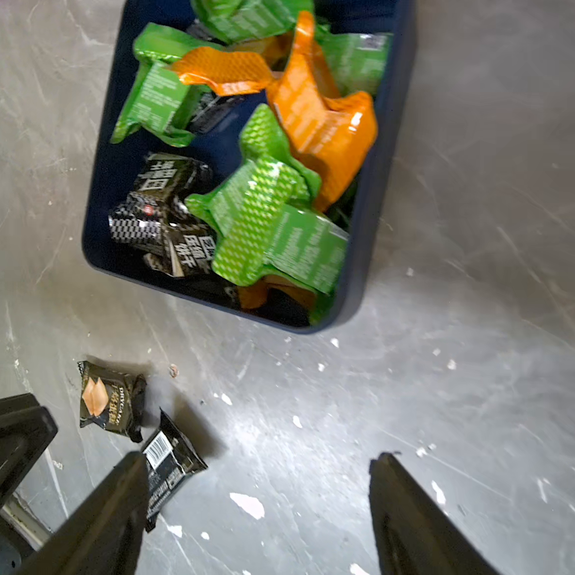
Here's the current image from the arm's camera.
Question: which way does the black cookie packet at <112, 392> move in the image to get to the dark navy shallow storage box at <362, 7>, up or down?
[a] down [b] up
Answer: b

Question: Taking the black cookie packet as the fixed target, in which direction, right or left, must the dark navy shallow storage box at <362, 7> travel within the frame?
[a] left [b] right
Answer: a

